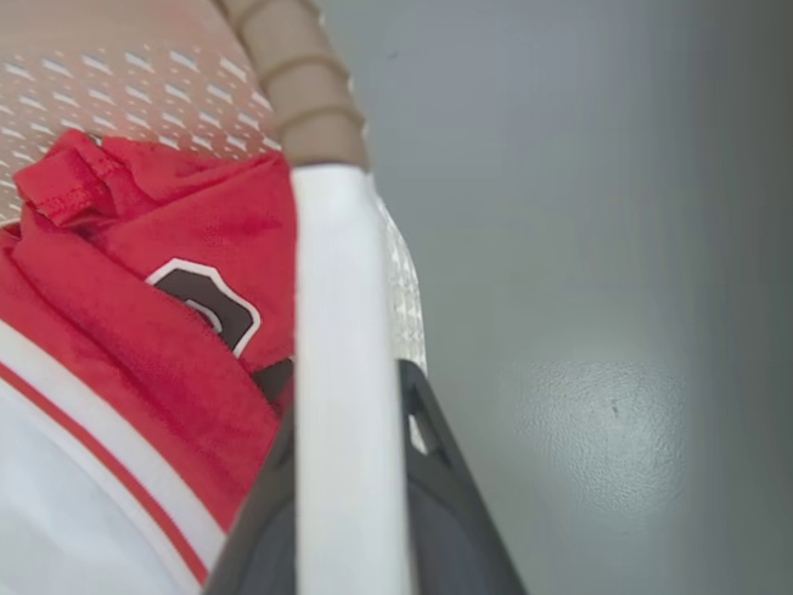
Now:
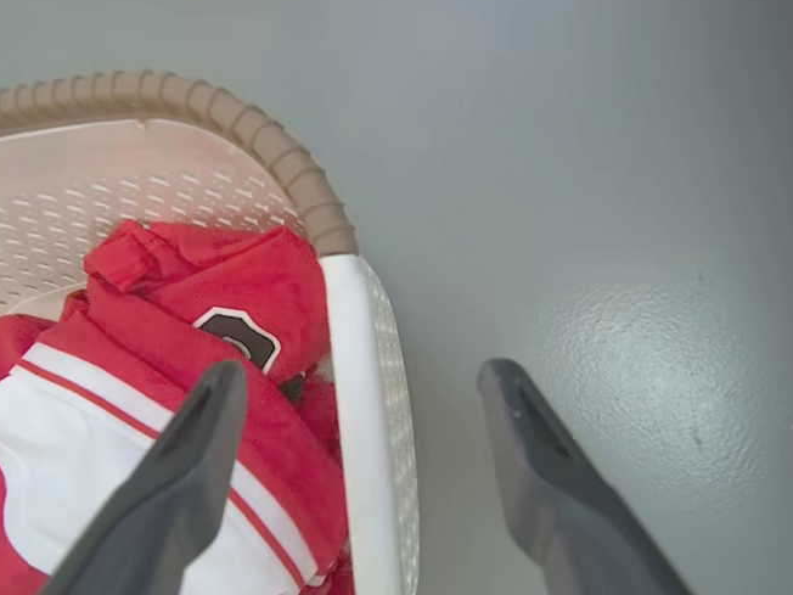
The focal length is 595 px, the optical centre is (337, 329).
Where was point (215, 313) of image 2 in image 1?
[176, 267]
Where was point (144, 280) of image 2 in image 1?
[88, 214]
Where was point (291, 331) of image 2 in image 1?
[274, 300]
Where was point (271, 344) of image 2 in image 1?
[248, 316]
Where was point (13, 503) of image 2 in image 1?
out of view
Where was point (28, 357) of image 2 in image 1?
out of view
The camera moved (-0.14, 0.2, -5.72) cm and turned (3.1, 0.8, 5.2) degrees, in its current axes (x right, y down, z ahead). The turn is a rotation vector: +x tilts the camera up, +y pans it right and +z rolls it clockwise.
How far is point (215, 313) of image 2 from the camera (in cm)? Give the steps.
Same point in image 1: (176, 267)
Lens distortion: small
With the camera's turn undone = (176, 267) rotated by (-3.1, -0.8, -5.2) degrees = (164, 314)
Shift in x = 164 − 215 = -51 px
Pixels from centre = 164 − 337 = -173 px
Depth = (focal length × move right − pixels from centre × move ahead) ÷ shift = (595 × (-0.14) − (-173) × (-5.72)) ÷ (-51) = (-83.3 − 989.56) ÷ (-51) = -1072.86 ÷ (-51) = 21.0 cm
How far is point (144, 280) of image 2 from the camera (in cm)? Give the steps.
Same point in image 1: (88, 214)
Lens distortion: small
With the camera's turn undone = (88, 214) rotated by (-3.1, -0.8, -5.2) degrees = (72, 270)
Shift in x = 72 − 144 = -72 px
Pixels from centre = 72 − 337 = -265 px
Depth = (focal length × move right − pixels from centre × move ahead) ÷ shift = (595 × (-0.14) − (-265) × (-5.72)) ÷ (-72) = (-83.3 − 1515.8) ÷ (-72) = -1599.1 ÷ (-72) = 22.2 cm
